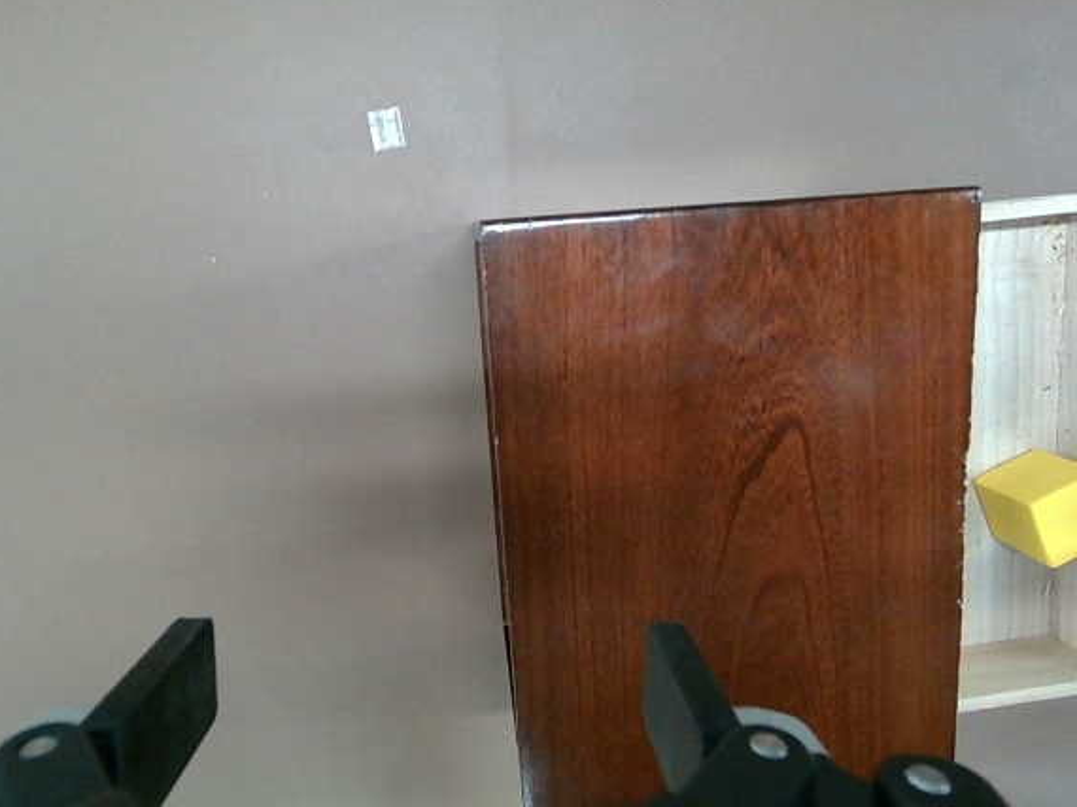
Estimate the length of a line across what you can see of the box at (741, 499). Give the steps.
True size: about 25.7 cm
Endpoints: (495, 515), (965, 485)
Apparent size = sqrt((965 - 495)^2 + (515 - 485)^2) = 471 px
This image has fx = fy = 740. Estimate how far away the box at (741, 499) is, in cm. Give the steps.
Distance from the camera = focal length * true size / apparent size = 740 * 25.7 / 471 = 40.4 cm
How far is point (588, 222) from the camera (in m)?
0.361
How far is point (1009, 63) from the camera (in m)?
0.556
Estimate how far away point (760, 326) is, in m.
0.375
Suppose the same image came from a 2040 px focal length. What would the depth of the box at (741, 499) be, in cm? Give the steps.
Distance from the camera = focal length * true size / apparent size = 2040 * 25.7 / 471 = 111.3 cm
